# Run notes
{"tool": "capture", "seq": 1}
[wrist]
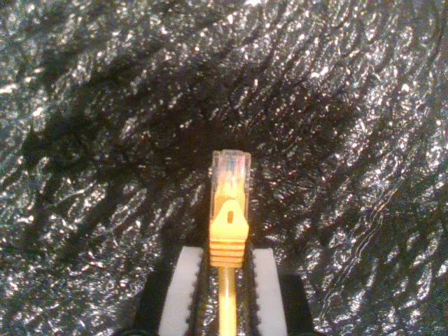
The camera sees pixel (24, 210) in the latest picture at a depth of 13 centimeters.
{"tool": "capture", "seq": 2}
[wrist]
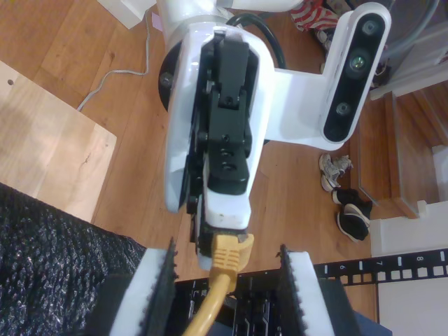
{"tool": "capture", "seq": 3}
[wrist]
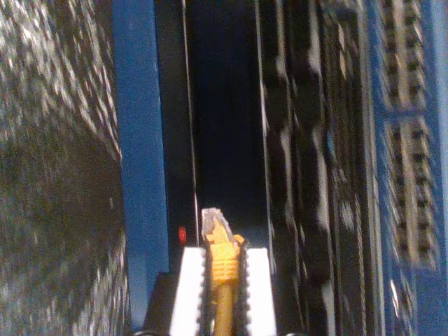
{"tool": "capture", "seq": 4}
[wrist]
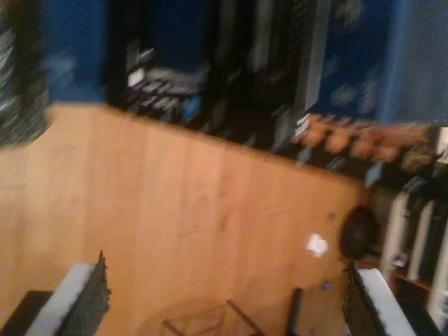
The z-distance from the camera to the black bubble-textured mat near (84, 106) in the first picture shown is 12 centimeters.
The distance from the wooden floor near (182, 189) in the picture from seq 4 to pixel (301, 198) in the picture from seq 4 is 25 centimeters.
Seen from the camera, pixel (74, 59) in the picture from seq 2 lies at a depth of 168 centimeters.
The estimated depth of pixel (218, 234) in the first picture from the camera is 13 centimeters.
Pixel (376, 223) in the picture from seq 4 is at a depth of 88 centimeters.
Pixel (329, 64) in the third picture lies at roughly 31 centimeters from the camera.
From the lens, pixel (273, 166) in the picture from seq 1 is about 14 centimeters away.
